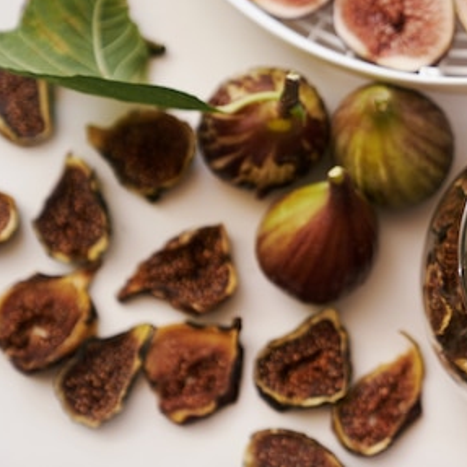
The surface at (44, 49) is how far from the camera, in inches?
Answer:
22.0 in
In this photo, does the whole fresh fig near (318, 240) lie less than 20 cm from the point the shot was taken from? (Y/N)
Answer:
N
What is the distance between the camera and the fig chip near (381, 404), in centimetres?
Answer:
56.4 cm
